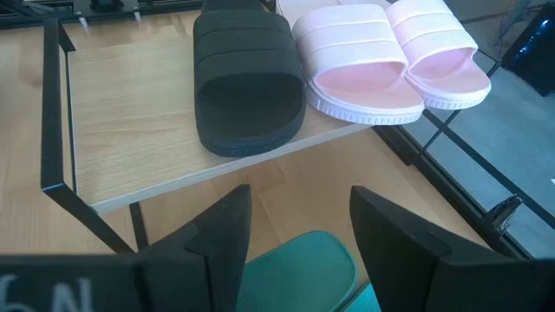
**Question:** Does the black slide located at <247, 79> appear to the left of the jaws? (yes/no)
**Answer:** Yes.

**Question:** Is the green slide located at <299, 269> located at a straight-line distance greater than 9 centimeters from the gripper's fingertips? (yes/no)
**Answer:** Yes.

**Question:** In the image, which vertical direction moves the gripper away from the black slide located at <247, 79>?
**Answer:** Down.

